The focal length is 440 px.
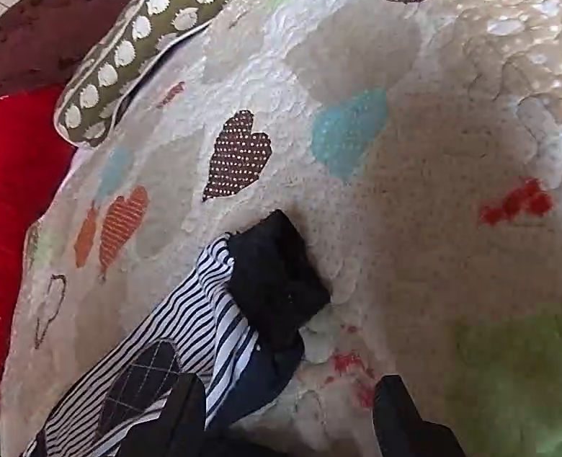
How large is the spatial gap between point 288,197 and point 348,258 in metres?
0.067

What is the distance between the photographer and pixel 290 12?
367 millimetres

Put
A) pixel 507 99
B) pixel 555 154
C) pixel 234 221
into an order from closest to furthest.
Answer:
1. pixel 555 154
2. pixel 507 99
3. pixel 234 221

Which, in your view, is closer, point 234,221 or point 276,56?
point 234,221

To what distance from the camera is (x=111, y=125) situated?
67.2 centimetres

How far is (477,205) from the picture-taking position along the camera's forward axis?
156 millimetres

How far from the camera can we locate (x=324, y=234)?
21.3cm

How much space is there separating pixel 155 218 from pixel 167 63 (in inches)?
12.91

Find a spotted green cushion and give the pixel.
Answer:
(158,32)

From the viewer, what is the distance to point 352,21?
278 mm

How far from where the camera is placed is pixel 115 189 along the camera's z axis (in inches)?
18.81

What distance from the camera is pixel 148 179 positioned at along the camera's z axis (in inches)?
16.40

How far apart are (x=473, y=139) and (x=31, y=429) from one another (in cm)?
50.5

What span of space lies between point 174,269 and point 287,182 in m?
0.112

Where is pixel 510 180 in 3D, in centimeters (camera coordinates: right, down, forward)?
(8.5, -1.9, 14.9)

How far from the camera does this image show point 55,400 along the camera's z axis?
38.5cm

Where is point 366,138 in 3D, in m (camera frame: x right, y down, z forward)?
(0.043, -0.046, 0.219)

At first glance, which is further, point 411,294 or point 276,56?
point 276,56
